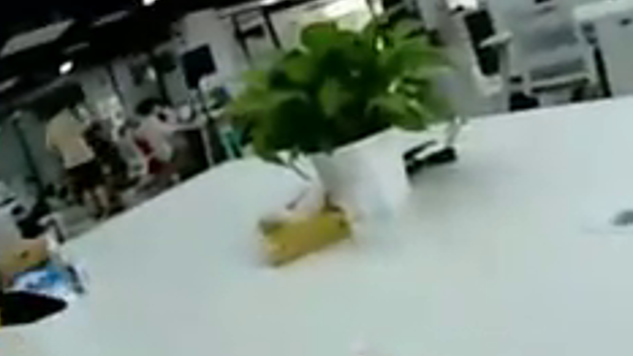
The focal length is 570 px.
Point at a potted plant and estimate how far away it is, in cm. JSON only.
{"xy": [327, 101], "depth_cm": 81.2}
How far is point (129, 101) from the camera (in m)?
5.764
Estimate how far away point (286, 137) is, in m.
0.946
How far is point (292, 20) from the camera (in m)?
5.637
